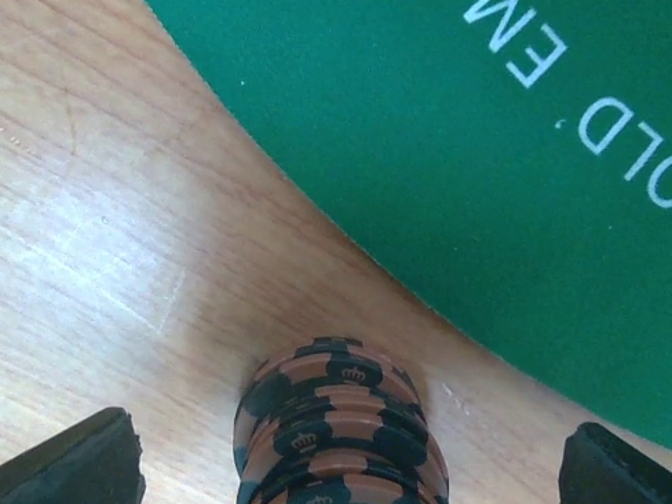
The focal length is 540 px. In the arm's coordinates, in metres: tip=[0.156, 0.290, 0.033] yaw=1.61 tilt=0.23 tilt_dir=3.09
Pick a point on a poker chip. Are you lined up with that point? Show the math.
Poker chip: at (342, 495)
Going straight down, the gripper lands at: (356, 447)
Error right in the image: about -0.002 m
Error up in the image: about -0.001 m
Image right, in the arm's axes = (cos(yaw), sin(yaw)) = (cos(1.61), sin(1.61)) = (-0.039, 0.999)
Image up, in the arm's axes = (-sin(yaw), cos(yaw)) = (-0.999, -0.039)
Move = error right * image right + error up * image up = -0.002 * (-0.039, 0.999) + (-0.001) * (-0.999, -0.039) = (0.001, -0.002) m
Goal = tip + move = (0.156, 0.290) + (0.001, -0.002) = (0.157, 0.288) m
Length of the move = sqrt(0.001^2 + (-0.002)^2) = 0.002 m
Lined up (within 0.02 m)? 0.002 < 0.02, so yes
